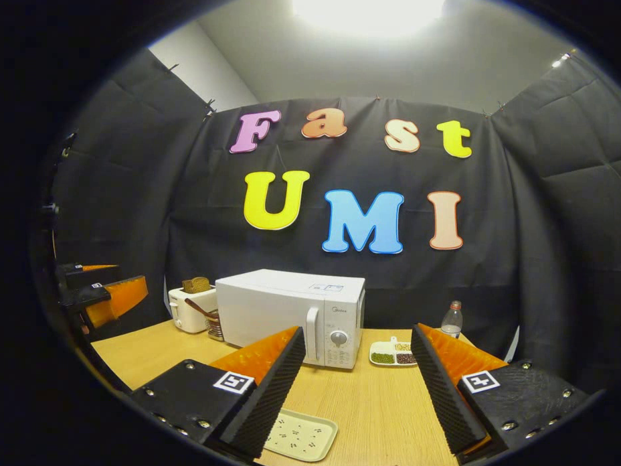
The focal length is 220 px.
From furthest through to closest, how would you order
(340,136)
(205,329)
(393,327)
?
(340,136) → (393,327) → (205,329)

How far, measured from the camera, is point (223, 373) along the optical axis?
73 mm

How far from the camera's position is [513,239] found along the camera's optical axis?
642mm

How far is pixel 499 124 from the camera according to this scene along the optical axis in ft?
2.18

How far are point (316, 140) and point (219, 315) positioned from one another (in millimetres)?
968

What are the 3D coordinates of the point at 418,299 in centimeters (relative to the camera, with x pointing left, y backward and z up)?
(-44.2, -77.7, -32.1)

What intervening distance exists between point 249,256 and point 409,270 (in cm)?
73.0

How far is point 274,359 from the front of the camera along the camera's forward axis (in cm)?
10.1

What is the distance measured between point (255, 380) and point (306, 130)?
3.933 ft

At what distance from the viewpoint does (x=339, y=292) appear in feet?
1.69

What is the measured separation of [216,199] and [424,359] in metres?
1.15

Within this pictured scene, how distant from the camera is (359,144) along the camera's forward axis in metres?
0.96

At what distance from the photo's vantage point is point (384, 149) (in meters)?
0.93

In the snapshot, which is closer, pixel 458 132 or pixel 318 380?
pixel 318 380

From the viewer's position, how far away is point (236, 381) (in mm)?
68

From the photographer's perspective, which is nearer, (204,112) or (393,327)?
(393,327)

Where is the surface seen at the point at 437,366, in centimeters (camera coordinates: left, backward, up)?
(-6.0, -7.5, -7.8)

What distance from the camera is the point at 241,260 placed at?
39.35 inches

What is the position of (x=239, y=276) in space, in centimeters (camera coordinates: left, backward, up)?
(23.0, -65.0, -15.3)

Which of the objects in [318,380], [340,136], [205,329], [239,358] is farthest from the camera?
[340,136]

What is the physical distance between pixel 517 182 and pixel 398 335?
92.3 cm

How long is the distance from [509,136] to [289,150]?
3.712 ft
